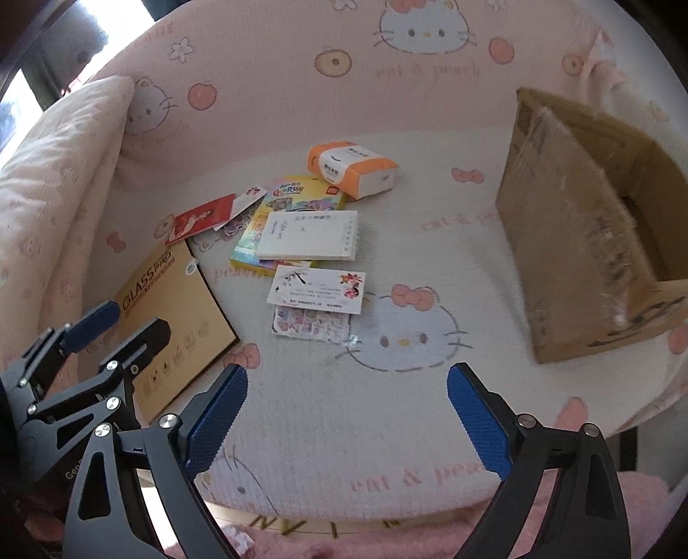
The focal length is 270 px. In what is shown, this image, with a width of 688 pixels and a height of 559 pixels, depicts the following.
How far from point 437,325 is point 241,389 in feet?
0.78

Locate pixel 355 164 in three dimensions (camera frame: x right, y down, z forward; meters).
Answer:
(0.013, -0.170, 0.331)

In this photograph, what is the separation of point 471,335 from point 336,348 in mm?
157

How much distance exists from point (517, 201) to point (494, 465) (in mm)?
309

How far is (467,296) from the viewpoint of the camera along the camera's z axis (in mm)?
297

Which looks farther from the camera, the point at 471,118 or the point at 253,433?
the point at 471,118

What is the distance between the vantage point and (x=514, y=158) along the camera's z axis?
247mm

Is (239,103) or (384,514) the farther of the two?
(239,103)

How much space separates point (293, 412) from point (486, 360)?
0.22m

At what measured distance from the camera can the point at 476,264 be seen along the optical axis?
313mm

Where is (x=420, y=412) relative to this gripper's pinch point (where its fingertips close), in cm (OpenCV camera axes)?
(7.7, 9.2, 12.3)

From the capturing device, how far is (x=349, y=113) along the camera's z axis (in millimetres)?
445

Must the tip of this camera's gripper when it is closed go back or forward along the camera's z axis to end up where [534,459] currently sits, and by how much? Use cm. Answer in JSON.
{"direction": "back", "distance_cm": 7.9}

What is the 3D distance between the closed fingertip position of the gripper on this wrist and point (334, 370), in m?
0.17

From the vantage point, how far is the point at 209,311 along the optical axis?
1.068 ft

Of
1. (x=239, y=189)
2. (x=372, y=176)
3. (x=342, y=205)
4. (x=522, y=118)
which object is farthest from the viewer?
(x=239, y=189)

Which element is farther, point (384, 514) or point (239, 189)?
point (239, 189)

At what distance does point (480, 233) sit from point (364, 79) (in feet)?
1.20

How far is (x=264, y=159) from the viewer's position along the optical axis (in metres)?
0.48

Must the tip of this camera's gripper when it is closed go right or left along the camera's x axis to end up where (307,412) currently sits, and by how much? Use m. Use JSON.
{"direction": "left", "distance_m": 0.044}

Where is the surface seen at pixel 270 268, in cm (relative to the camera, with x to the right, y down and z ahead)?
(-10.1, -2.9, 34.4)

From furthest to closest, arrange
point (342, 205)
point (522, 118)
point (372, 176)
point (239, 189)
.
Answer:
point (239, 189)
point (342, 205)
point (372, 176)
point (522, 118)

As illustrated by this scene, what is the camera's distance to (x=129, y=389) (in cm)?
9.6

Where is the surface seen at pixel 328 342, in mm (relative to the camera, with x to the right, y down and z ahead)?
(-20, 60, 302)

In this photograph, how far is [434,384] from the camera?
0.859ft

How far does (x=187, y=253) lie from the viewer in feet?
1.25

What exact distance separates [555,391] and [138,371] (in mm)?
382
